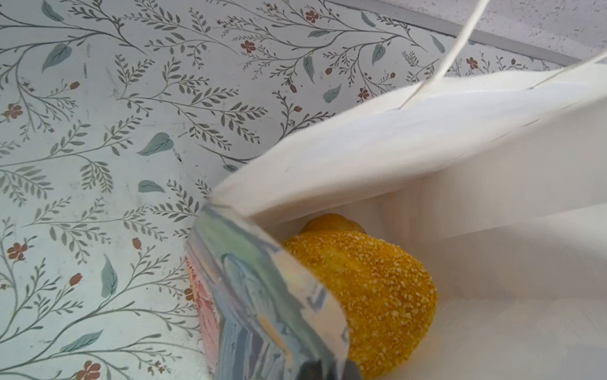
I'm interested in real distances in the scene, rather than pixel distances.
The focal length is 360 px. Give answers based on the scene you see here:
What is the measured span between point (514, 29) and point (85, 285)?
0.641 metres

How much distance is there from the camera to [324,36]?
43.1cm

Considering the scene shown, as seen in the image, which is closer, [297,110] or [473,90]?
[473,90]

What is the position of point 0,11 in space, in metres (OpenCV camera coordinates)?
(-0.276, -0.154, 0.342)

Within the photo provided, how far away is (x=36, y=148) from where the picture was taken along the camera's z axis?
32.4 cm

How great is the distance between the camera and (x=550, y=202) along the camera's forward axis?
7.64 inches

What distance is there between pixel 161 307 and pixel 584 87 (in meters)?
0.329

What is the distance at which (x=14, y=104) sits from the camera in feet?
1.075

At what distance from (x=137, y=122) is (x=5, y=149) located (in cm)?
10.2

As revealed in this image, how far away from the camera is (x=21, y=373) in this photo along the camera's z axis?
0.945 feet

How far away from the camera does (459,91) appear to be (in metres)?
0.139

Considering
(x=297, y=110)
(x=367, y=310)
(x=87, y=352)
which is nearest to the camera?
(x=367, y=310)

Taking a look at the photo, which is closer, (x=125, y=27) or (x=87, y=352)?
(x=87, y=352)

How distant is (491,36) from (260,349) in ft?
1.832

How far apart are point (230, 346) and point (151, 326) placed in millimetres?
185

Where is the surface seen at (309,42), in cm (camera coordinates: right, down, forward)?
(0.7, -16.6, 42.3)

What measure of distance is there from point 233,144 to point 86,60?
0.502 feet

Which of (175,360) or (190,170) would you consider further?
(190,170)

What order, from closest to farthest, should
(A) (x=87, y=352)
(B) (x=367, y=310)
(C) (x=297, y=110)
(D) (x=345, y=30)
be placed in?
(B) (x=367, y=310), (A) (x=87, y=352), (C) (x=297, y=110), (D) (x=345, y=30)

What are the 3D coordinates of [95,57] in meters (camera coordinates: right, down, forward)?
(-0.198, -0.119, 0.355)

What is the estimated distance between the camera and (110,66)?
1.168 feet

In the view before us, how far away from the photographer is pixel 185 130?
14.18 inches

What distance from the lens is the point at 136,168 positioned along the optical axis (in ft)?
1.118
